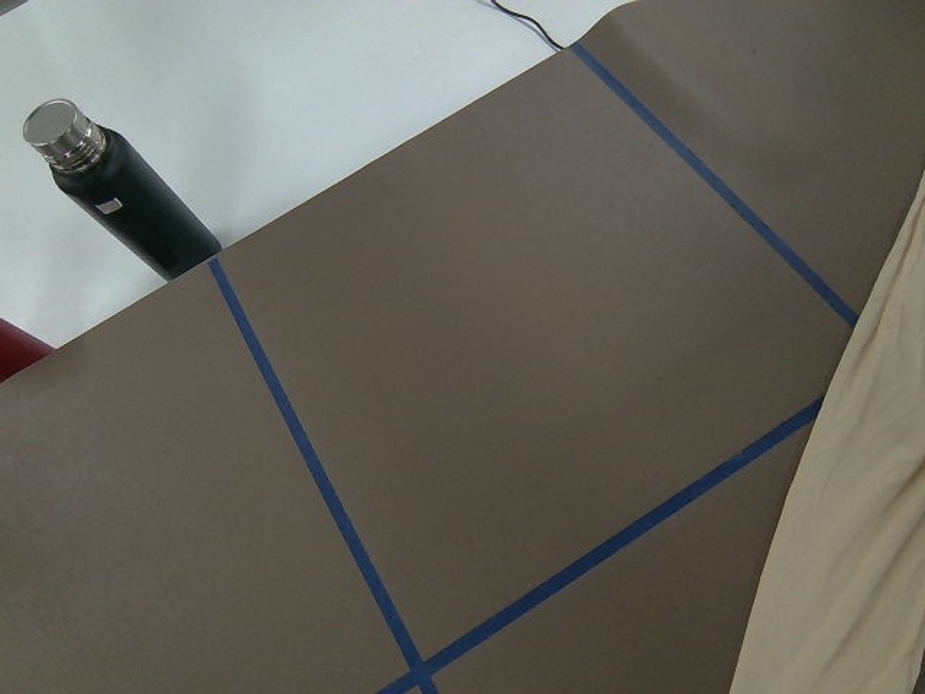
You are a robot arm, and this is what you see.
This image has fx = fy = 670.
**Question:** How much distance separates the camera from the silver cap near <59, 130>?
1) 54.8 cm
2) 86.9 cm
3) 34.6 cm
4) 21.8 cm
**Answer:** 1)

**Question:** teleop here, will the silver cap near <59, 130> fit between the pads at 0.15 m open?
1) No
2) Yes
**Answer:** 2)

